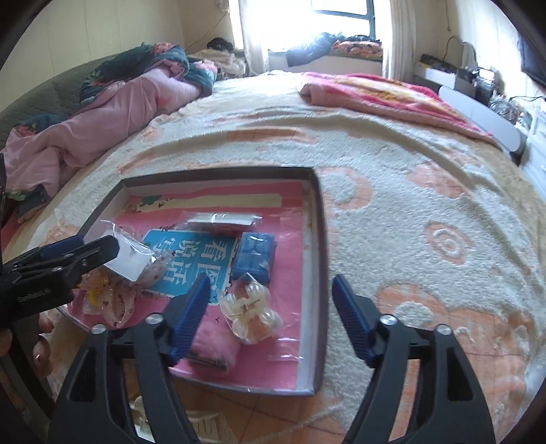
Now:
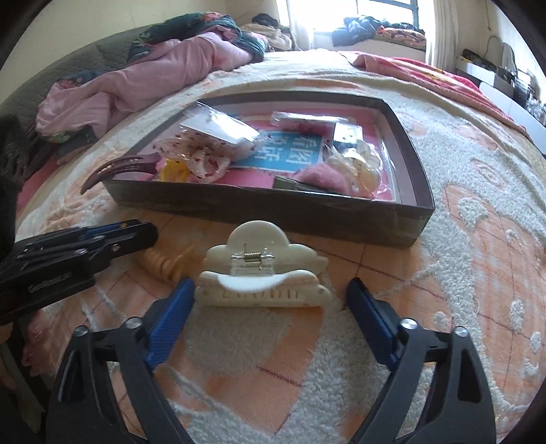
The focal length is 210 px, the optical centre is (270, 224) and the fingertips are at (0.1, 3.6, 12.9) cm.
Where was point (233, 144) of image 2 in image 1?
[133, 281]
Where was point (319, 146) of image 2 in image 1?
[228, 258]
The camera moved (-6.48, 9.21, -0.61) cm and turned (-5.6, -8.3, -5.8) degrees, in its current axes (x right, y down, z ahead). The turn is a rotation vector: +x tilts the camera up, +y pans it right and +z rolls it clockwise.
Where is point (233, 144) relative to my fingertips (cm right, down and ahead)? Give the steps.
Same point in image 1: (133, 281)
Lens distortion: too large to triangulate
Depth ~ 17.2 cm
Right of the camera ~ -3.3 cm
Down from the camera ~ -7.0 cm
From the fingertips = (right, down, depth) - fingertips = (-3.3, -7.0, 17.2) - (0.1, 3.6, 12.9) = (-3.4, -10.6, 4.3) cm
If I closed now, would that point be between the fingertips? no
